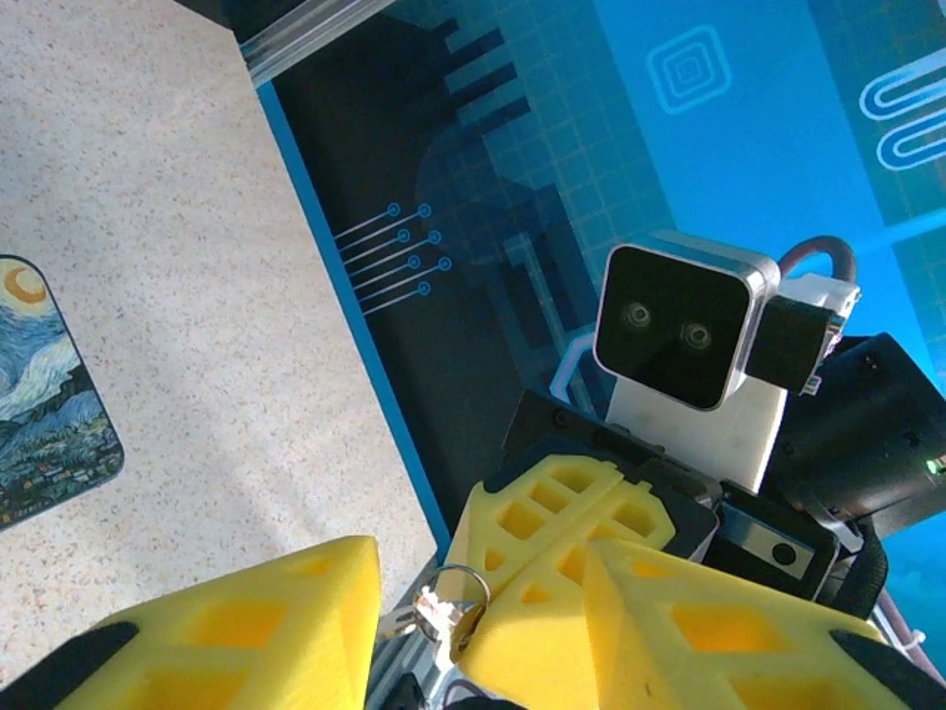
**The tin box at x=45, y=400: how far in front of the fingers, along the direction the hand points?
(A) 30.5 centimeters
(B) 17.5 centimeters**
(B) 17.5 centimeters

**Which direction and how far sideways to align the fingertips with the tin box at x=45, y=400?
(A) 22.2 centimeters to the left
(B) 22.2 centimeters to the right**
(A) 22.2 centimeters to the left

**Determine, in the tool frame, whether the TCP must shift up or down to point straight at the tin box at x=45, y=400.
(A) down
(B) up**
(A) down

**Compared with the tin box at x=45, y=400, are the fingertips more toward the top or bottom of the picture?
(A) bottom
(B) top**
(A) bottom

